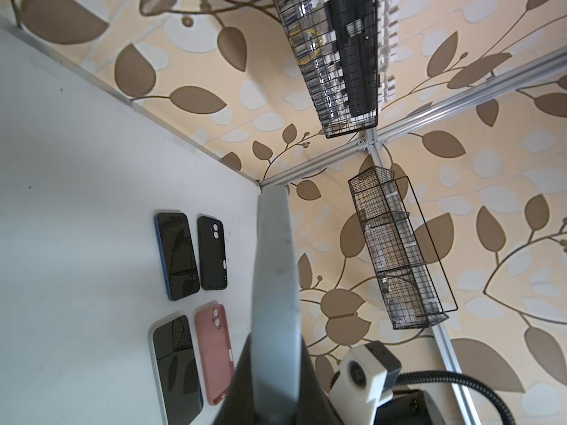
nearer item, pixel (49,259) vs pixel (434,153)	Pixel (49,259)
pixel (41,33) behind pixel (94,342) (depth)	5.0 cm
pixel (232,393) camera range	6.4 cm
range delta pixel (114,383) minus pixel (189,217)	-20.3 cm
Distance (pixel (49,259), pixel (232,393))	32.9 cm
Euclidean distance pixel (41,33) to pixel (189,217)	33.7 cm
